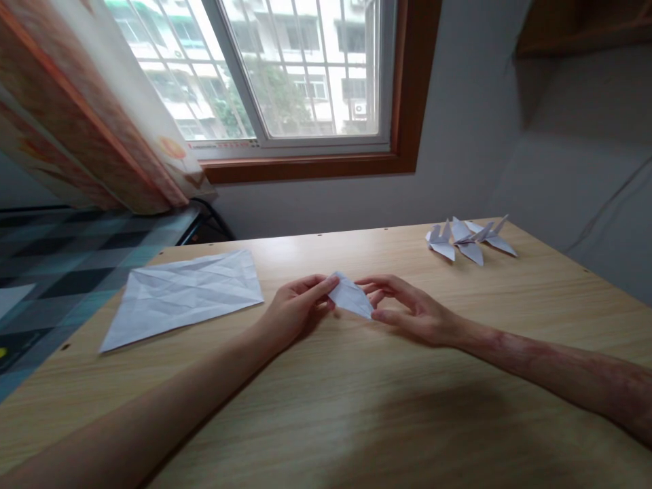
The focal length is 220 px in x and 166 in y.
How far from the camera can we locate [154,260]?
0.562m

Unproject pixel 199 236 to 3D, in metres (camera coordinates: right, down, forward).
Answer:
(-0.470, -0.039, 0.971)

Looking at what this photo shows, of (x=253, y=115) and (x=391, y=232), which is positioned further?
(x=253, y=115)

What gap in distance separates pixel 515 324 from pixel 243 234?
1224mm

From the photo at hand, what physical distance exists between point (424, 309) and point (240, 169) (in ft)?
3.474

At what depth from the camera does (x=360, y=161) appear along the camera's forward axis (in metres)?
1.018

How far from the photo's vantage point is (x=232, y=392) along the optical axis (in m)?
0.279

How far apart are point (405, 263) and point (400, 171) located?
2.641 ft

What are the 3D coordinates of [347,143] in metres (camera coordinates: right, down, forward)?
(0.107, -0.624, 1.019)

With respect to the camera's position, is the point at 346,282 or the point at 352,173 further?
the point at 352,173

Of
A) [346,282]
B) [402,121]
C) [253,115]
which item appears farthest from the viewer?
[253,115]

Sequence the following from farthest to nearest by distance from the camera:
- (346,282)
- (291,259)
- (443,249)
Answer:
(291,259), (443,249), (346,282)

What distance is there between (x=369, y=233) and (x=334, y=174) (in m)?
0.658

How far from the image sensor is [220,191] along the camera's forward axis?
110.0 cm

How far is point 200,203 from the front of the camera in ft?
3.428

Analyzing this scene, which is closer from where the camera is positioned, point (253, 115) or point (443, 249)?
point (443, 249)

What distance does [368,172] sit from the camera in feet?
3.408

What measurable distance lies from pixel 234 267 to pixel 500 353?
0.491m

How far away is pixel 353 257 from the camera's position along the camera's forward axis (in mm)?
488

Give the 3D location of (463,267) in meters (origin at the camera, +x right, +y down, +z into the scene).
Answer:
(0.285, 0.064, 0.401)

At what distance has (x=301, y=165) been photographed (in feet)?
3.445

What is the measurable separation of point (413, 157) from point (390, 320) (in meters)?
1.031

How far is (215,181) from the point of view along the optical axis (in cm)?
105.8
